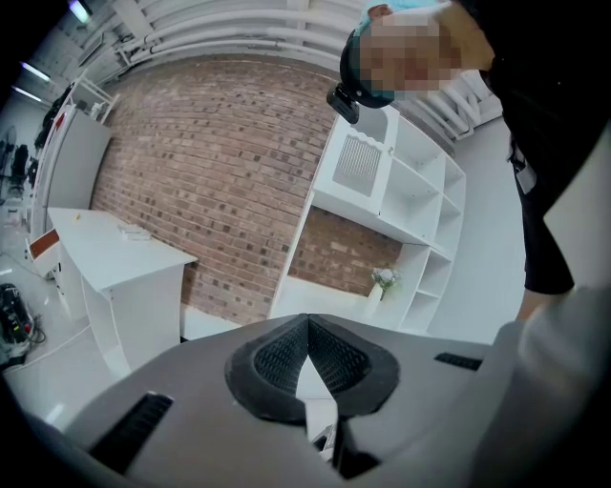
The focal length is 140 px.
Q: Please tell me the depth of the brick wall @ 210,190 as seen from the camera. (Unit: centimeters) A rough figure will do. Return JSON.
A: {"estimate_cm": 76}
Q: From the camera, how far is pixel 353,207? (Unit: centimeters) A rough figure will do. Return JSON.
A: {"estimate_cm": 58}
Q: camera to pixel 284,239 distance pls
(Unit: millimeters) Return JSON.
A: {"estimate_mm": 841}
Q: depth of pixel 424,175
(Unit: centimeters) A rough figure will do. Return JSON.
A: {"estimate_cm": 76}
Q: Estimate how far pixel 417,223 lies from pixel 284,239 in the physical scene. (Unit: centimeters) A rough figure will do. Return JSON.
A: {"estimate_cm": 82}
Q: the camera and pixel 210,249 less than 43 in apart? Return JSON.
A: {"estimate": true}
